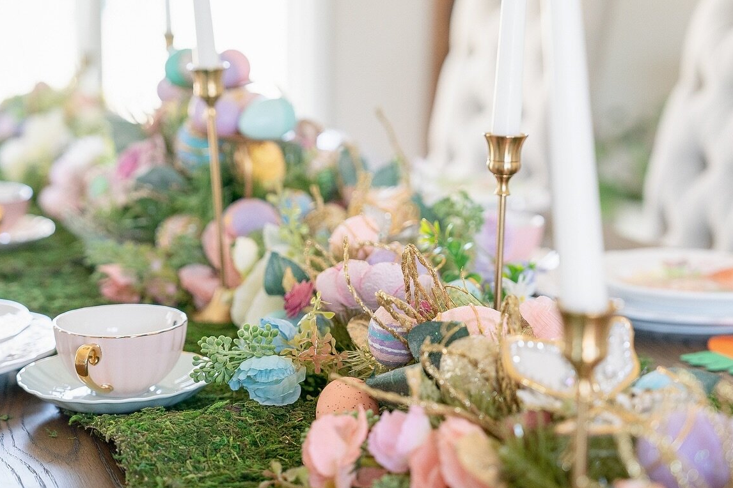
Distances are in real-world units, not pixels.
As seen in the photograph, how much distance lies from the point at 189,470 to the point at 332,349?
16cm

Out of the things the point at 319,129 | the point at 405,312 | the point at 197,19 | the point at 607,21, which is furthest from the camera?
the point at 607,21

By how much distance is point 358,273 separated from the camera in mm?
692

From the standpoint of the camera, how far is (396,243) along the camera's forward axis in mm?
732

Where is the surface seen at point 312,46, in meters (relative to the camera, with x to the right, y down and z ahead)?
(-0.23, -0.85, 3.88)

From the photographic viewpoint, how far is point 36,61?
4.21m

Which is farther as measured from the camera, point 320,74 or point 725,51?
point 320,74

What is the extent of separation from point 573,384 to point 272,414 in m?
0.28

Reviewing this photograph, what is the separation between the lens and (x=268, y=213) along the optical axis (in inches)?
39.4

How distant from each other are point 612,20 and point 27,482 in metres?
3.07

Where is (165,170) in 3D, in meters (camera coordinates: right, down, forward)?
(-0.25, -0.09, 1.12)

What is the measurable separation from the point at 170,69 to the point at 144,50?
3188 mm

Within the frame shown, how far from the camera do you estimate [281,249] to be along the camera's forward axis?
35.1 inches

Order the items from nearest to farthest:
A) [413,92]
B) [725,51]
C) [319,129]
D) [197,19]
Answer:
1. [197,19]
2. [319,129]
3. [725,51]
4. [413,92]

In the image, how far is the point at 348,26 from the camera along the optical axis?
12.6 feet

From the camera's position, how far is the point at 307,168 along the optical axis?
1088mm

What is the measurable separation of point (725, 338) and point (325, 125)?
3.11 meters

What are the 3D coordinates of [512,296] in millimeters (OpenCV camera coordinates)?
(93, 34, 569)

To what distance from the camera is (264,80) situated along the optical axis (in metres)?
3.92

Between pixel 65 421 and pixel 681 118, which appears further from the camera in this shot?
pixel 681 118

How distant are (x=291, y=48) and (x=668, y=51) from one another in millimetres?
1621

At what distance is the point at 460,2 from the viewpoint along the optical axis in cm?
247

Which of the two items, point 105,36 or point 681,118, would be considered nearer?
point 681,118
